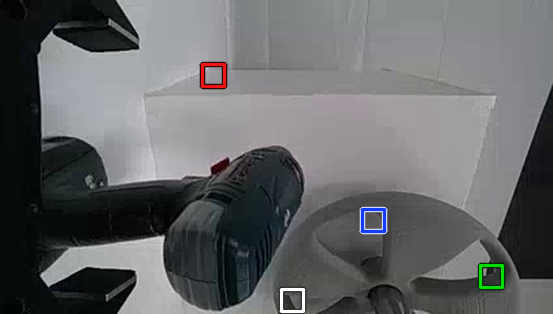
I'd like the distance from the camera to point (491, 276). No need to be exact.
The image puts point (491, 276) at a depth of 31 centimeters.

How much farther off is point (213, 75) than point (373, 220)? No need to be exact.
Measured from the camera, point (213, 75) sits behind point (373, 220) by 15 centimeters.

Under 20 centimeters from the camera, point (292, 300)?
nope

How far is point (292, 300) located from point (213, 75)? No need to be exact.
Point (292, 300) and point (213, 75) sit about 40 centimeters from each other.

